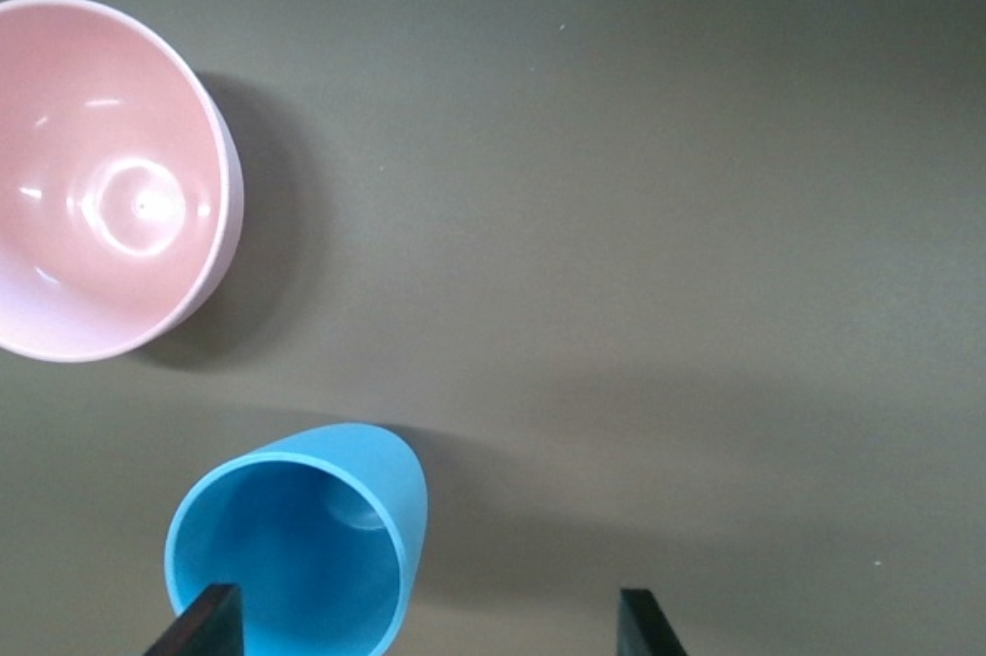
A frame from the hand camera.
If the camera pans steadily, which direction, left or right, makes the sky-blue cup at (310, 520) drop out of view soonest? right
From the camera's view, which side of the gripper, right or left, is the same side the sky-blue cup at (310, 520) is on? left
